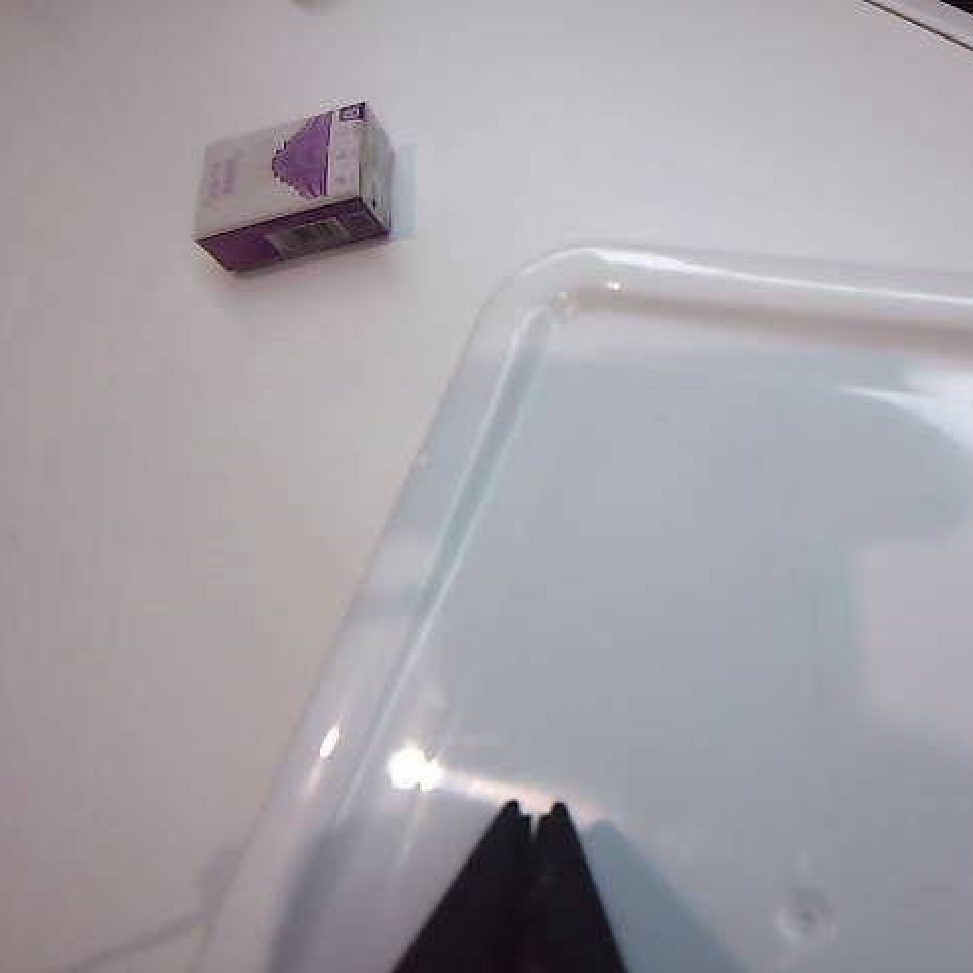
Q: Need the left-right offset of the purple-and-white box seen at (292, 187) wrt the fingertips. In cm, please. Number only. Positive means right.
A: -13.1
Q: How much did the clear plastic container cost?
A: Can't tell from the photo
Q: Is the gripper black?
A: Yes, it's black
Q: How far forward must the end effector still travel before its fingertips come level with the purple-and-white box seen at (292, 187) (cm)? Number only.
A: 31.4
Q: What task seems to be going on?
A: Possibly putting a small box into a clear bin
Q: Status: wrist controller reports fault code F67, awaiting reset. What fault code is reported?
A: F67
